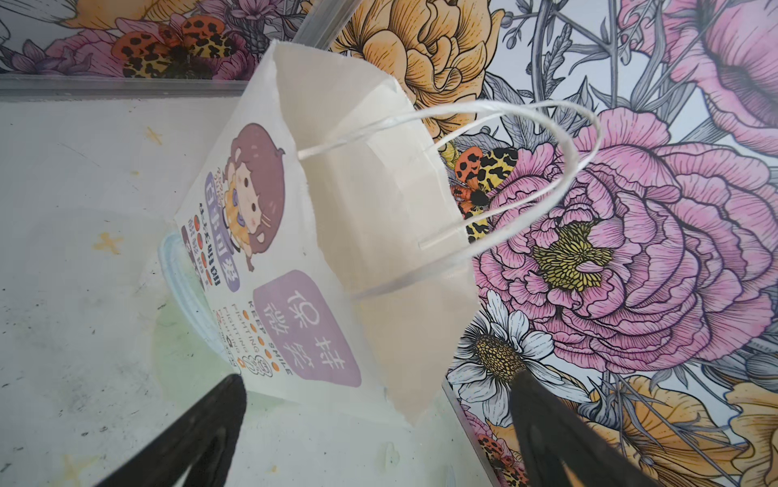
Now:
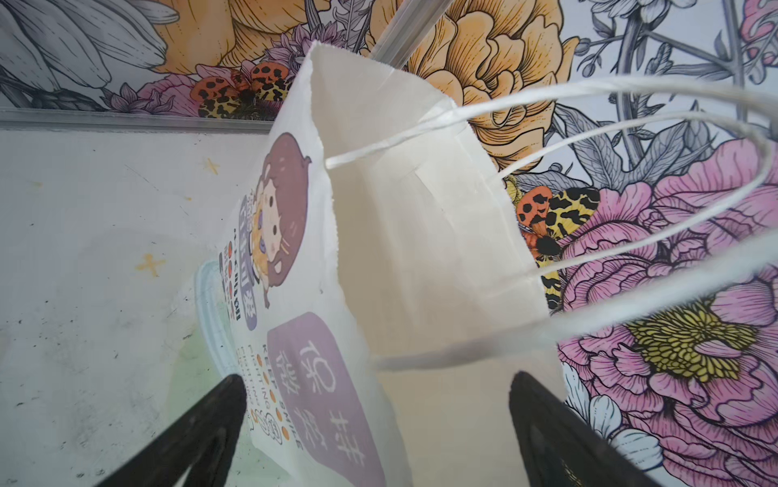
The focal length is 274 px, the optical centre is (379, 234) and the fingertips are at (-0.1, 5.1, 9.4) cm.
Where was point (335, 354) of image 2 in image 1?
[318, 297]
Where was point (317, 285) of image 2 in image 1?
[300, 249]
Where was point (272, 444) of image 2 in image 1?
[262, 380]
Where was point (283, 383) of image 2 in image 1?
[272, 327]
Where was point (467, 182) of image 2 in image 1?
[411, 151]
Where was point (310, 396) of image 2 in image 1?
[298, 331]
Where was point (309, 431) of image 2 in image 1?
[297, 358]
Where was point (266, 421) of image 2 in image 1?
[255, 363]
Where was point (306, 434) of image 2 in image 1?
[295, 361]
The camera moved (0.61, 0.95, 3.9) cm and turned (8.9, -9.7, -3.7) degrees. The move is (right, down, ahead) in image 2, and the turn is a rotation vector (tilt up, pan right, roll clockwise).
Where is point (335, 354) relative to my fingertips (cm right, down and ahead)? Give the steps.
In image 1: (318, 297)
Lens distortion: small
With the camera's turn undone = (318, 297) rotated by (-8.9, 9.7, 3.7) degrees = (358, 339)
Parallax in x = 358 − 335 = 23 px
Pixels from centre = 358 − 379 = -21 px
Depth = (focal length × move right − pixels from centre × move ahead) / parallax = (274 × 0.61 − (-21) × 3.9) / 23 = (167.14 − (-81.9)) / 23 = 249.04 / 23 = 10.8 cm
Right of the camera ≈ -1.8 cm
Down from the camera ≈ 4.4 cm
From the fingertips = (right, down, depth) − fingertips = (-1.8, 4.4, 10.8) − (-0.1, 5.1, 9.4) = (-1.7, -0.7, 1.4) cm
Would closing now pinch that exact spot? no
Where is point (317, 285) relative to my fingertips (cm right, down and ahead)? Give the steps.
In image 1: (300, 249)
Lens distortion: small
With the camera's turn undone = (300, 249) rotated by (-8.9, 9.7, 3.7) degrees = (345, 288)
Parallax in x = 345 − 317 = 28 px
Pixels from centre = 345 − 379 = -34 px
Depth = (focal length × move right − pixels from centre × move ahead) / parallax = (274 × 0.61 − (-34) × 3.9) / 28 = (167.14 − (-132.6)) / 28 = 299.74 / 28 = 10.7 cm
Right of the camera = (x − centre x) × depth / focal length = (317 − 379) × 10.7 / 274 = -2.4 cm
Down from the camera = (y − centre y) × depth / focal length = (285 − 234) × 10.7 / 274 = 2.0 cm
From the fingertips = (right, down, depth) − fingertips = (-2.4, 2.0, 10.7) − (-0.1, 5.1, 9.4) = (-2.3, -3.1, 1.3) cm
Would closing now pinch that exact spot? no
